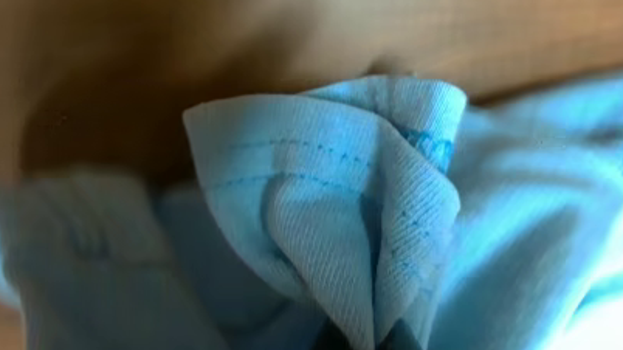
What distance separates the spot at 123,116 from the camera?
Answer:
8.2 inches
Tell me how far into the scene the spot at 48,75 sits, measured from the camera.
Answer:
7.9 inches
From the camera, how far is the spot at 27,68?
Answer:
7.8 inches
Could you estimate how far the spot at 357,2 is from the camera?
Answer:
7.7 inches
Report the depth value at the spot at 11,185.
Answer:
8.5 inches
